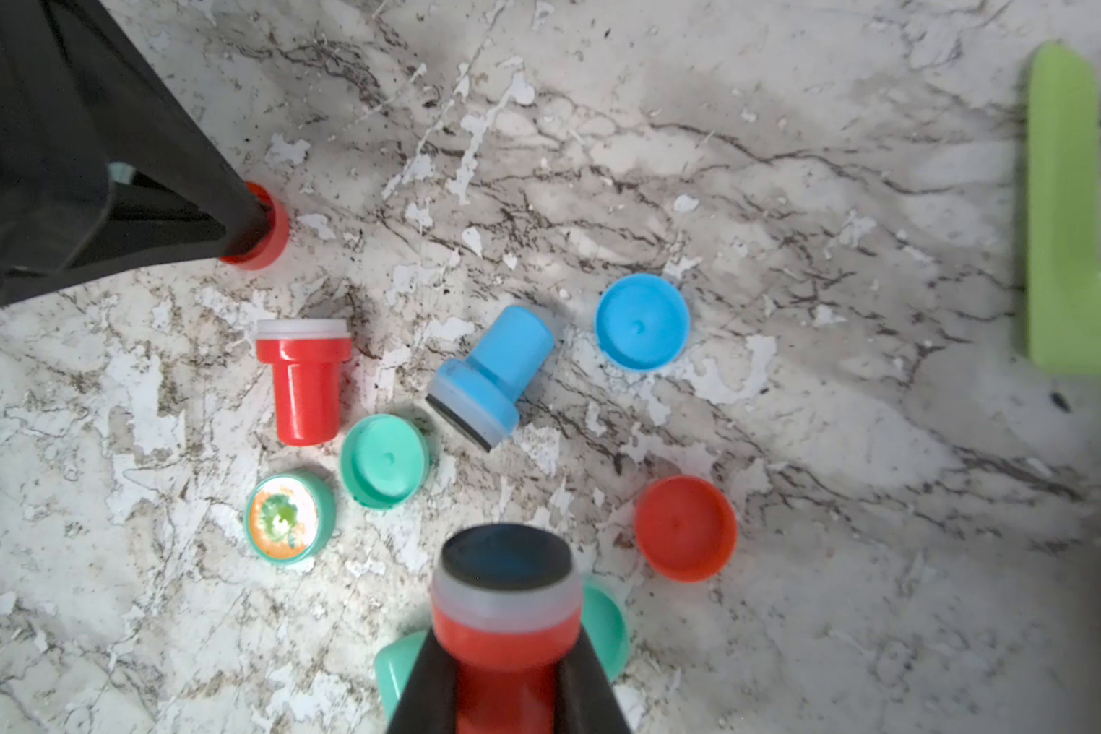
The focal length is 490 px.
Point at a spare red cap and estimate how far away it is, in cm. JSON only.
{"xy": [685, 524], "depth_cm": 13.7}
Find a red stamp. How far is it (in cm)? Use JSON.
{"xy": [501, 720], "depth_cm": 7.6}
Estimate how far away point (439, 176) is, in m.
0.159
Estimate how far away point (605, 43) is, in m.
0.156
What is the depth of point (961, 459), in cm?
13.2
